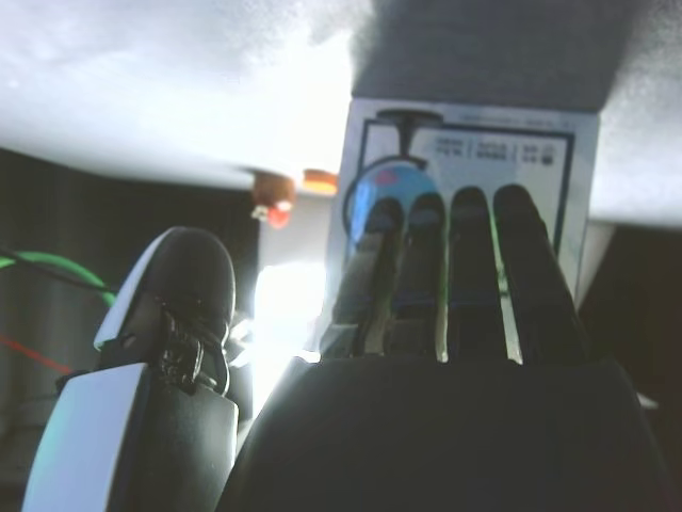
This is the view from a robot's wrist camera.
Which is farther away in this picture, the surface at column 218, row 28 or the surface at column 532, row 136?
=> The surface at column 532, row 136
If you stretched a string from the surface at column 218, row 28 straight to the surface at column 565, row 150, how long would it be? A rough figure will do.
=> 0.21 meters
Distance between the surface at column 279, row 44 and the surface at column 378, row 114 please
A rough figure will do.
=> 0.07 meters
Distance of the surface at column 215, row 20 relative to the surface at column 532, row 136? A rough figure will do.
=> 0.19 meters
Looking at this photo, would you say the surface at column 500, row 157 is nearer to the camera than the surface at column 215, row 20? (yes/no)
=> No
